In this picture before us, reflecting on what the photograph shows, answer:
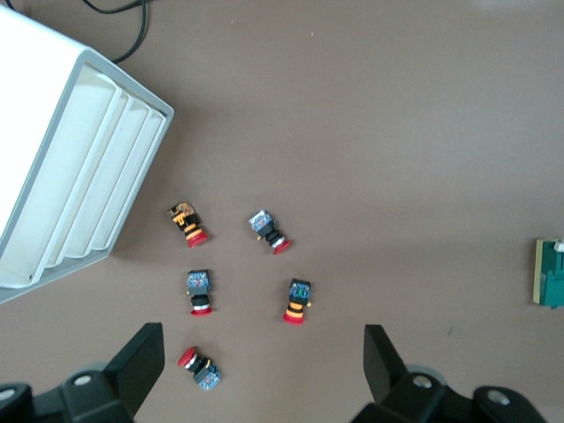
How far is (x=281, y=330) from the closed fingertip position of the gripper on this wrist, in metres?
0.490

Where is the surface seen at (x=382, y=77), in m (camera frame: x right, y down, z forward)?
(0.171, -0.243, 0.598)

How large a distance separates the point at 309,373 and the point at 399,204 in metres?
0.357

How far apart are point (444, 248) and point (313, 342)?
0.983 feet

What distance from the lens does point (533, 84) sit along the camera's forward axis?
61.2cm

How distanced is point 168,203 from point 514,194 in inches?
24.86

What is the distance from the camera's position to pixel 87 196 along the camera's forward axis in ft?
1.455

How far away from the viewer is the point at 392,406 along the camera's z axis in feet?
0.303

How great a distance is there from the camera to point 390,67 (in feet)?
1.960

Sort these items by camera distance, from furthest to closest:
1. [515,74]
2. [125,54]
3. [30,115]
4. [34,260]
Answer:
[515,74]
[125,54]
[34,260]
[30,115]

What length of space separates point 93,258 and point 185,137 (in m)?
0.250

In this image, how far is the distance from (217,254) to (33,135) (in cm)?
35.2

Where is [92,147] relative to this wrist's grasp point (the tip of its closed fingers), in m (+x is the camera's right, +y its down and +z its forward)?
(-0.214, -0.142, 0.232)

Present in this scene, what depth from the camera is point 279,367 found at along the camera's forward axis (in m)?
0.636

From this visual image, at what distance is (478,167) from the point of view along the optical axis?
62.1 centimetres

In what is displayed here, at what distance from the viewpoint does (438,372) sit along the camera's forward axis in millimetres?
650

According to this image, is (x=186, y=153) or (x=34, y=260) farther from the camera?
(x=186, y=153)

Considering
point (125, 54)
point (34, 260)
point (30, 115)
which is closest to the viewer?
point (30, 115)

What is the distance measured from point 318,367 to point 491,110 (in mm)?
569

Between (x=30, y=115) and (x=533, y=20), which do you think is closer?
(x=30, y=115)

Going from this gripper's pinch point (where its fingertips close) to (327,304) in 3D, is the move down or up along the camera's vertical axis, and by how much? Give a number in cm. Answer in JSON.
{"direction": "down", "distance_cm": 10.2}

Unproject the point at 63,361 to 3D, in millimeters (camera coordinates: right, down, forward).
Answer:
(-406, 268, 619)

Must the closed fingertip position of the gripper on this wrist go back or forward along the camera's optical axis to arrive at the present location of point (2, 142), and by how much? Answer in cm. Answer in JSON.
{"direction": "forward", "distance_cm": 14.4}

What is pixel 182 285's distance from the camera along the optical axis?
0.615 metres

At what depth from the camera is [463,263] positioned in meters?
0.636

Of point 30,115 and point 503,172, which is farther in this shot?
point 503,172

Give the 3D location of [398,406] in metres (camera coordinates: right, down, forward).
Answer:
(0.031, 0.053, 0.093)
